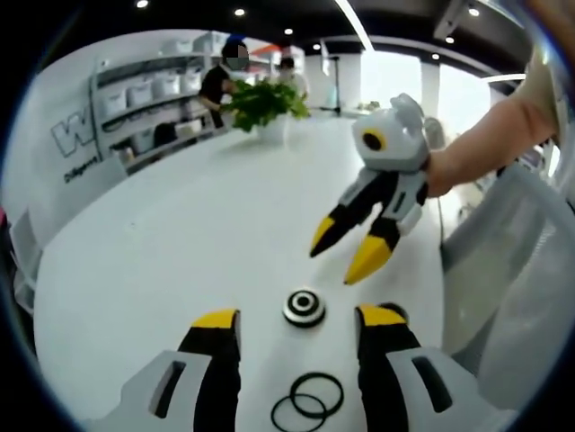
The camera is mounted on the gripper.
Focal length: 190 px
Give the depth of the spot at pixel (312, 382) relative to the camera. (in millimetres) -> Somewhere near 122 millimetres.
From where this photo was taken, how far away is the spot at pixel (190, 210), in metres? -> Roughly 0.365 metres.
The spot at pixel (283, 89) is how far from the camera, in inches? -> I'd say 24.9 inches.
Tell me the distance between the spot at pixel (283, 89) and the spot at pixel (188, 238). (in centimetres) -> approx 66.6 centimetres
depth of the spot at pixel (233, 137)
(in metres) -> It's about 1.047 metres away.
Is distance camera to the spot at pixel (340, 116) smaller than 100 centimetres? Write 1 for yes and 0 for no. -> 0
